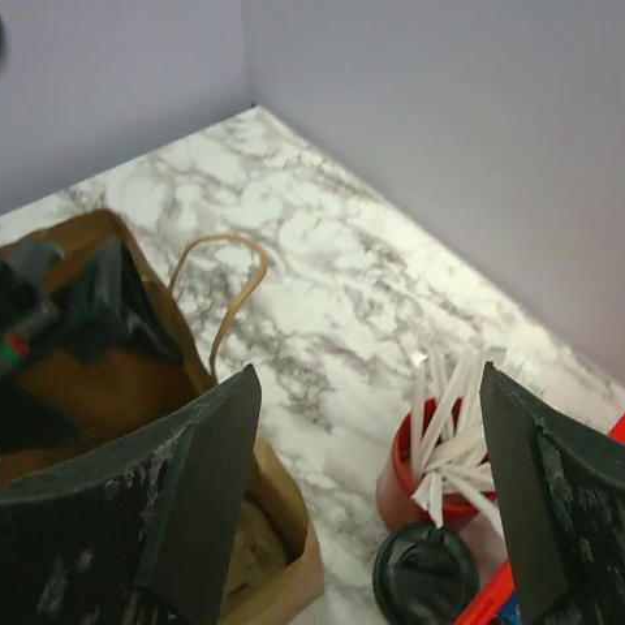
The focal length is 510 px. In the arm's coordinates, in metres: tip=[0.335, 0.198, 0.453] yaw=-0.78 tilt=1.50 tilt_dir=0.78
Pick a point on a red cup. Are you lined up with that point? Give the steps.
Red cup: pixel (396, 485)
Where the gripper would land if lowered straight down: (322, 592)
Gap right in the image ≈ 0.057 m
Gap up in the image ≈ 0.073 m
Image right, in the arm's axes = (cos(yaw), sin(yaw)) = (cos(-0.78), sin(-0.78)) = (0.711, -0.703)
Image up, in the arm's axes = (-sin(yaw), cos(yaw)) = (0.703, 0.711)
Move = gap right × image right + gap up × image up = 0.057 × (0.711, -0.703) + 0.073 × (0.703, 0.711) = (0.092, 0.012) m
Target = tip + move = (0.335, 0.198) + (0.092, 0.012) = (0.427, 0.210) m
Distance to move = √(0.092² + 0.012²) = 0.093 m
Lined up (within 0.02 m)? 0.093 ≥ 0.02, so no
